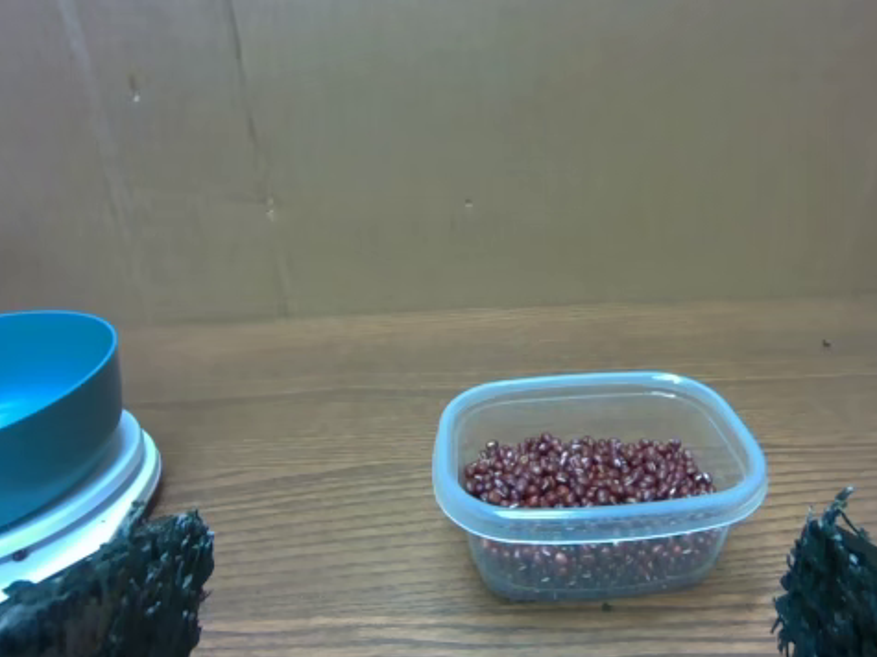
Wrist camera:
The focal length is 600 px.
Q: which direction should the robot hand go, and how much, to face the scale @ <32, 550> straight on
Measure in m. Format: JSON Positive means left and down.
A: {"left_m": 0.244, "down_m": 0.159}
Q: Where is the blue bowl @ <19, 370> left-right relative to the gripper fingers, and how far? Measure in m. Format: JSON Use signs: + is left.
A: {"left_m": 0.315}
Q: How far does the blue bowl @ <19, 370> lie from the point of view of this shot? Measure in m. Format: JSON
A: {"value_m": 0.384}
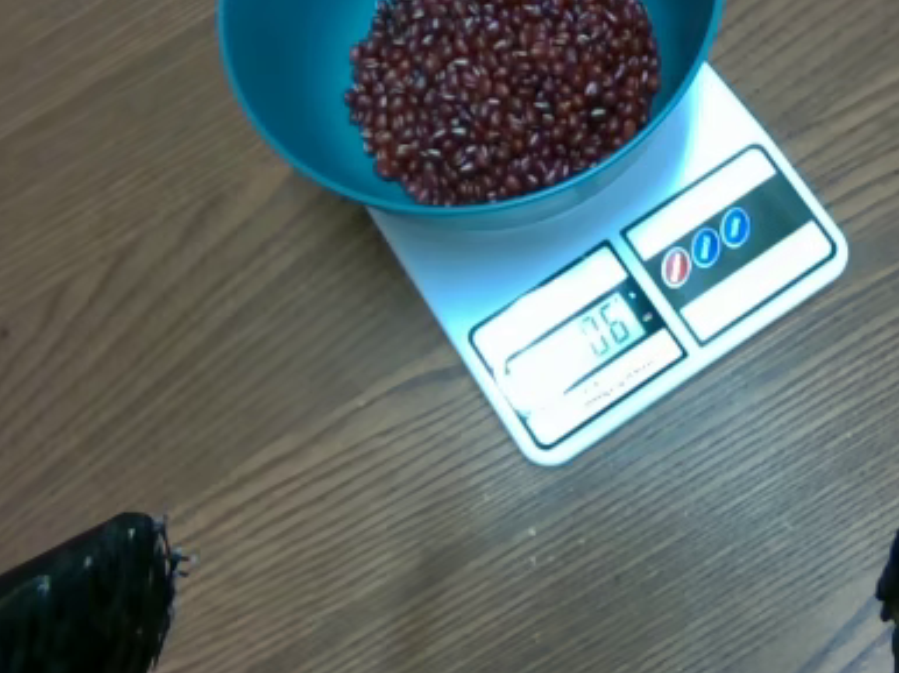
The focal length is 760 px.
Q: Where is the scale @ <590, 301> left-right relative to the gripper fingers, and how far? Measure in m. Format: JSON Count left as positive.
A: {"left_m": -0.021}
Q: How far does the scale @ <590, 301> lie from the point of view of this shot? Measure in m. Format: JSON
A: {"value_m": 0.299}
